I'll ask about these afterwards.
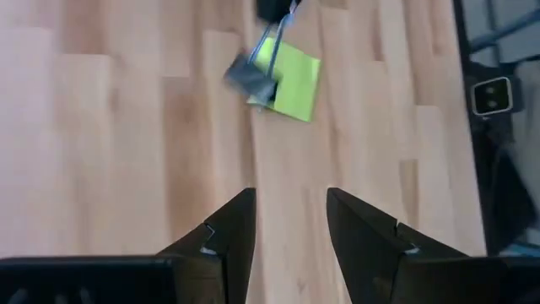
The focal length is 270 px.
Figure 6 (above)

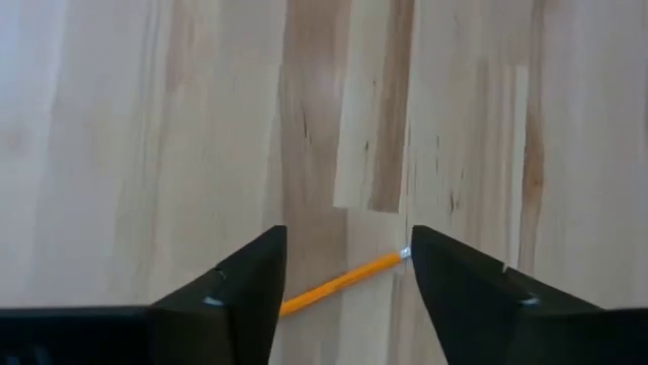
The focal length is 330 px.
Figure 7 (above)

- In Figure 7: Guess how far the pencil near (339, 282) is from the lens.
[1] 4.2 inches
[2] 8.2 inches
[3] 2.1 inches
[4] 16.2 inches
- 2
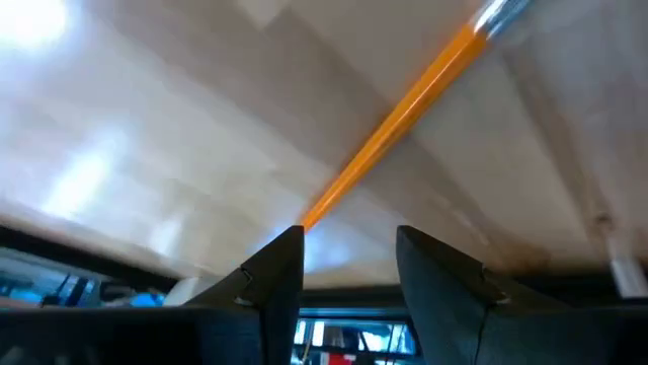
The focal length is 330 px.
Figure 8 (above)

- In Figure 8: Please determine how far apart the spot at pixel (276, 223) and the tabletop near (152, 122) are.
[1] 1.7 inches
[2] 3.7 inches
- 2
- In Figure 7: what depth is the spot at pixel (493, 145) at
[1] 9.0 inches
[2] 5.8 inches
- 1
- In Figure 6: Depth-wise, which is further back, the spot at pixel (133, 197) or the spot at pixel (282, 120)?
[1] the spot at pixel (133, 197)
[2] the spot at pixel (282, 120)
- 2
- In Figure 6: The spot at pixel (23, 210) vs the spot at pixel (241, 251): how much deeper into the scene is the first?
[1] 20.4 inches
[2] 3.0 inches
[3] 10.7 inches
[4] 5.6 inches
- 4
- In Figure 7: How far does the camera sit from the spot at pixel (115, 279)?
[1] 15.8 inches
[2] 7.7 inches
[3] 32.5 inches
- 2
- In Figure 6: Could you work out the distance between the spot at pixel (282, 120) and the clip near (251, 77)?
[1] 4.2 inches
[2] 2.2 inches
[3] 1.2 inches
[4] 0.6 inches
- 2
